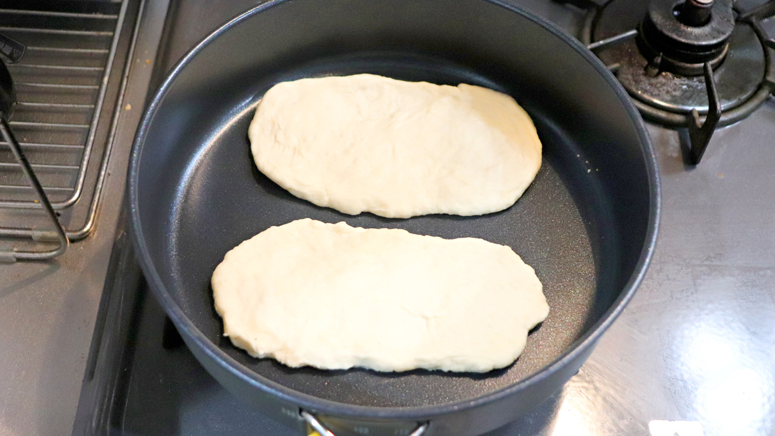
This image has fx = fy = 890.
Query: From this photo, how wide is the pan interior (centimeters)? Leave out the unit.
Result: 22.8
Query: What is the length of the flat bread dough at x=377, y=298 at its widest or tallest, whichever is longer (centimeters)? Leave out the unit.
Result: 16.0
